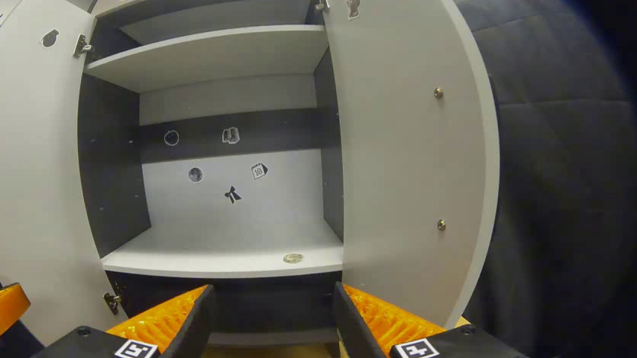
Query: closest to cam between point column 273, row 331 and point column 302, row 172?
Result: point column 273, row 331
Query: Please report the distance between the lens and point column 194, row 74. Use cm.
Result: 48.8
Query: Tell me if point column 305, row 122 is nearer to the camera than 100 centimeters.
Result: Yep
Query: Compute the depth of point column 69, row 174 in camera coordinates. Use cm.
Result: 24.9
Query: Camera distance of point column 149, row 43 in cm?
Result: 45.4
